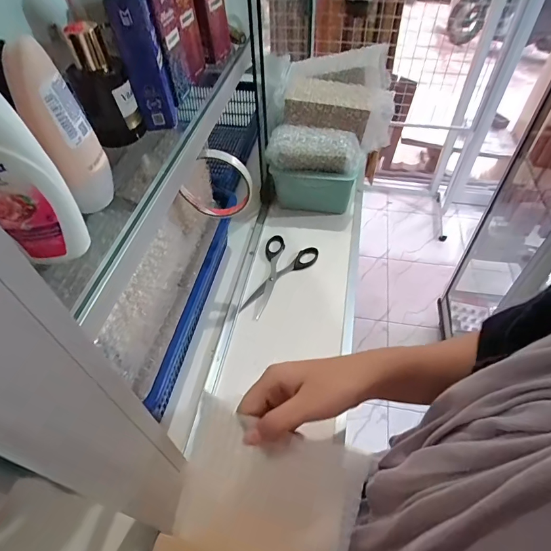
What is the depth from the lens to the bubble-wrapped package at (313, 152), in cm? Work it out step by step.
Edges: (267, 145), (361, 153)
Physical size parallel to the image plane: about 14.3 cm
Size in the image = sqrt((361 - 267)^2 + (153 - 145)^2) = 94 px
Focal length: about 380 px
Distance = focal length * physical size / size in the image = 380 * 14.3 / 94 = 57.8 cm
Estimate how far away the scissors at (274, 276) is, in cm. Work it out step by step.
Edges: (285, 245), (255, 319)
Physical size parallel to the image plane: about 11.9 cm
Size in the image = sqrt((285 - 255)^2 + (319 - 245)^2) = 80 px
Distance = focal length * physical size / size in the image = 380 * 11.9 / 80 = 56.5 cm
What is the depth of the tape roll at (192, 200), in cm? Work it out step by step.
Edges: (197, 158), (252, 190)
Physical size parallel to the image plane: about 7.1 cm
Size in the image = sqrt((252 - 197)^2 + (190 - 158)^2) = 64 px
Distance = focal length * physical size / size in the image = 380 * 7.1 / 64 = 42.2 cm
